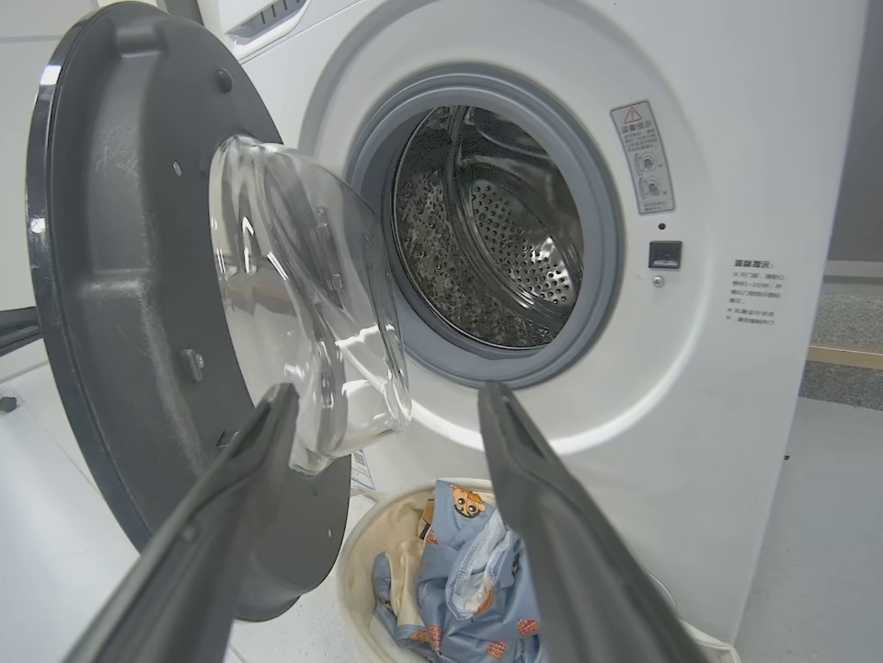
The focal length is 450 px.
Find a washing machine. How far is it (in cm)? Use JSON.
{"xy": [577, 150], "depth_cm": 35.8}
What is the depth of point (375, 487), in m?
0.788
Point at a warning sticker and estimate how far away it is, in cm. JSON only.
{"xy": [634, 121], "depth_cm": 32.6}
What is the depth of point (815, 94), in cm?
24.6
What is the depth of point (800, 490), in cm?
66.0
